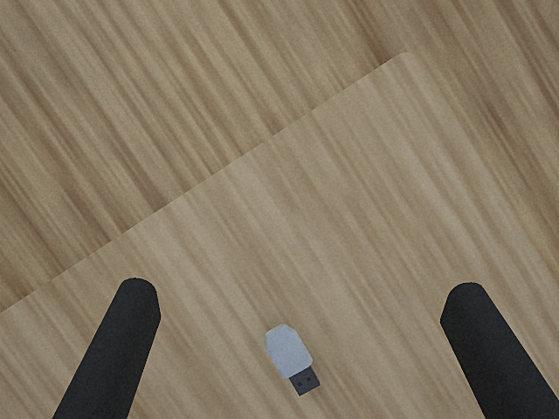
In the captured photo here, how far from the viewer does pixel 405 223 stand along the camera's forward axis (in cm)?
19.1

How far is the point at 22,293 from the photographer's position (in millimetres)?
197

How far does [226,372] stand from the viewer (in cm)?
19.8

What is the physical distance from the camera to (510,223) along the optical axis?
0.627 ft

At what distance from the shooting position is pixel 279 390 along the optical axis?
19.9cm

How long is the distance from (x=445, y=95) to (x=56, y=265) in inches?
8.31

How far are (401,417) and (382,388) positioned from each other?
0.02 metres

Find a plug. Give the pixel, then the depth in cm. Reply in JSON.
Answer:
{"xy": [291, 358], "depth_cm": 18.9}

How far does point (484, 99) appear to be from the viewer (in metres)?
0.19

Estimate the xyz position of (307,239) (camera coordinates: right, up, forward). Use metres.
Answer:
(0.014, -0.015, 0.192)

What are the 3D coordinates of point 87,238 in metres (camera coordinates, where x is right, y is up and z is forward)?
(-0.097, -0.015, 0.194)

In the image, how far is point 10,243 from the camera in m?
0.19

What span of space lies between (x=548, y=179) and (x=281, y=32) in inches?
5.92

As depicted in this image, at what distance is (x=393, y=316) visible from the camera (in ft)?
0.64

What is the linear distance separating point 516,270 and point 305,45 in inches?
6.03
